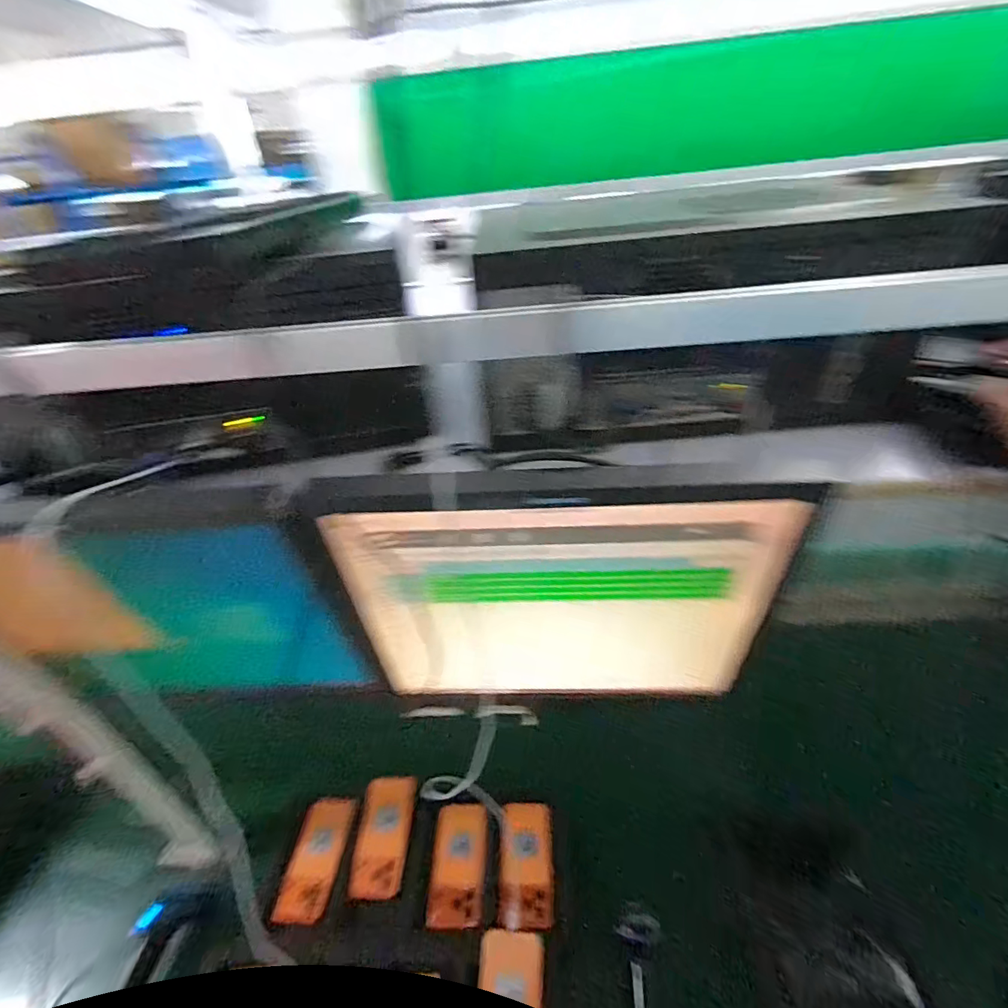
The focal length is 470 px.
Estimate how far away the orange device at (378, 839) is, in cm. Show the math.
Opposite edges: (393, 777), (371, 901)
Actual span ≈ 21.2 cm
Span in the image = √((393 − 371)² + (901 − 777)²) = 126 px
Distance from the camera = focal length × actual span / span in the image = 470 × 21.2 / 126 = 79.1 cm
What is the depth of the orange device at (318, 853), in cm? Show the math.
Opposite edges: (333, 797), (293, 925)
Actual span ≈ 22.1 cm
Span in the image = √((333 − 293)² + (925 − 797)²) = 134 px
Distance from the camera = focal length × actual span / span in the image = 470 × 22.1 / 134 = 77.5 cm
